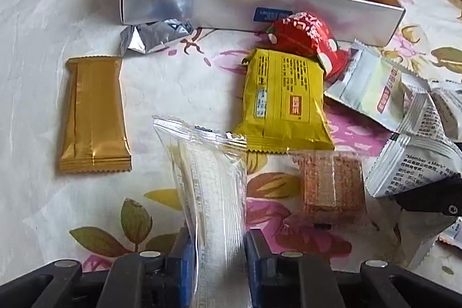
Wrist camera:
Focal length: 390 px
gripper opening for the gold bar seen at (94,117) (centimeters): 3.8
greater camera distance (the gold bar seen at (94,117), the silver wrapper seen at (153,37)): silver wrapper
